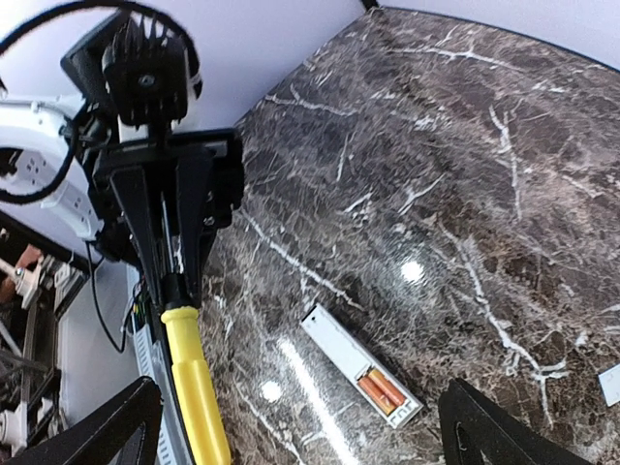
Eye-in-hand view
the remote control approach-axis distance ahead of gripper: 6.1 inches
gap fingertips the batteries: 8.0 inches
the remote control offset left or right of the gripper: right by 1.8 inches
